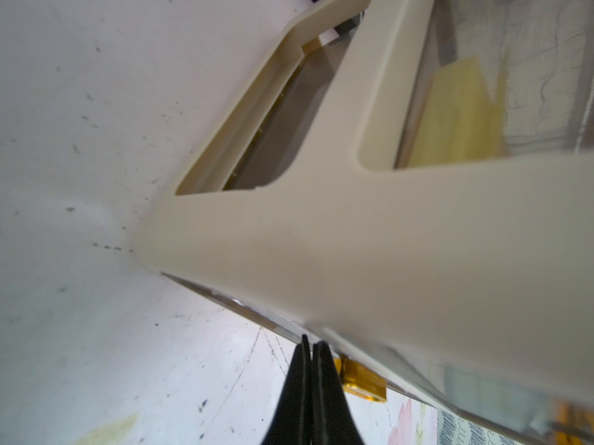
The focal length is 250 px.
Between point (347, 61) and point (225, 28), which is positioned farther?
point (225, 28)

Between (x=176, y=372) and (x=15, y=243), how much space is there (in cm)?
7.3

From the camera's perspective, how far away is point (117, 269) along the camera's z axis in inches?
3.89

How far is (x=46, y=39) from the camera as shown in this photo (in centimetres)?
8.4

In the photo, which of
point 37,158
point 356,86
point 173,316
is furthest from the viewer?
point 173,316

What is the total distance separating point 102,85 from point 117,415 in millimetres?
115

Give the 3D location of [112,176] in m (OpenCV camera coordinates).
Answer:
(-0.068, -0.016, 0.097)

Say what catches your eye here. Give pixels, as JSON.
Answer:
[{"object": "gold handle", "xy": [363, 383]}]

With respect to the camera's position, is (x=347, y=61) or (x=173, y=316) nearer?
(x=347, y=61)

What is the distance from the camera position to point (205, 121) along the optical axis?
0.407 feet

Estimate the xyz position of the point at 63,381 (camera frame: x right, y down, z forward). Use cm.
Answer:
(-7.7, 4.9, 8.8)

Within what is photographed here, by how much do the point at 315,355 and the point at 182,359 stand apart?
0.222ft

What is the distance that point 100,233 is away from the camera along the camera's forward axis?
95 mm

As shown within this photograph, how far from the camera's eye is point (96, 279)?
0.094 metres

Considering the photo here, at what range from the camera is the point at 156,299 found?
0.109 meters

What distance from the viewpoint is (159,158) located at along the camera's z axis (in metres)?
0.109

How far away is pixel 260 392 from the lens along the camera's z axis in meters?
0.153

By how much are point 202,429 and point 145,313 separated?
64 millimetres
